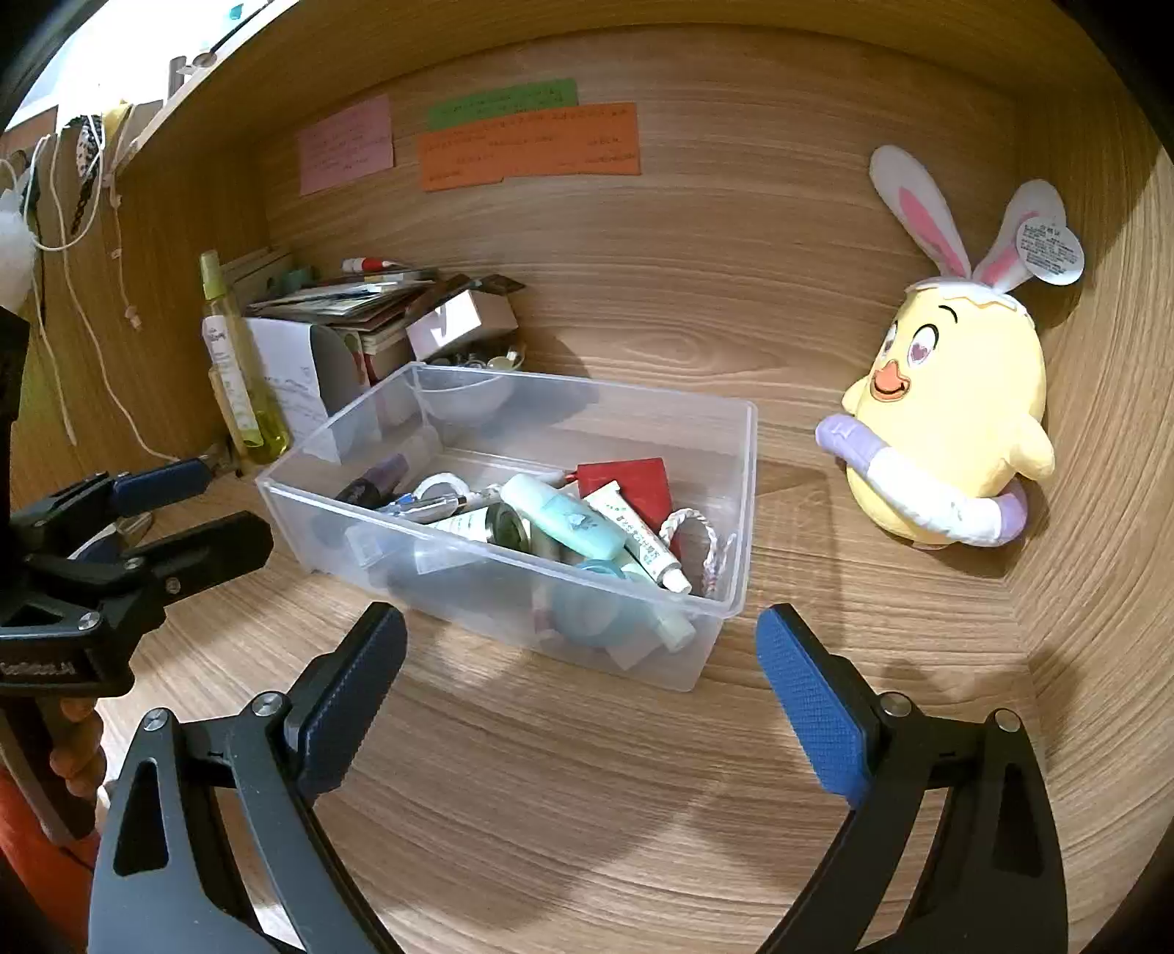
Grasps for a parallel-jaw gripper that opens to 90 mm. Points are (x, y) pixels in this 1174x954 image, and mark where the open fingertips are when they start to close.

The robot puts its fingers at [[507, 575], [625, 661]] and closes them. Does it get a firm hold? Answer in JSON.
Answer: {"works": false, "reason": "finger_hits_object"}

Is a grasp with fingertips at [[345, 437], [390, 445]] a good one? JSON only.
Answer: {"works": true}

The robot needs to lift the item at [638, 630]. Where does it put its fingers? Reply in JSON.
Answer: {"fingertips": [[678, 543], [792, 602]]}

